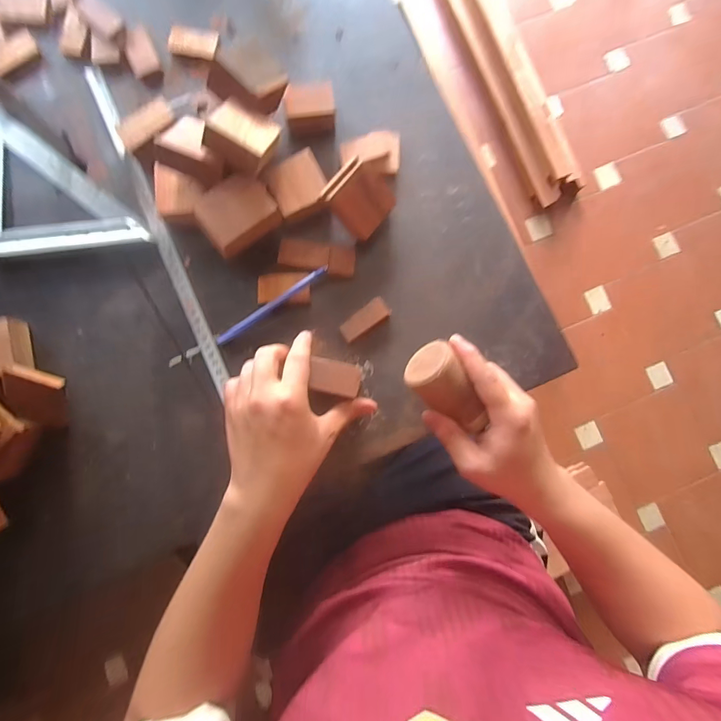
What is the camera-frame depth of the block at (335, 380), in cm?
36.2
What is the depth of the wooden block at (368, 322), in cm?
42.1
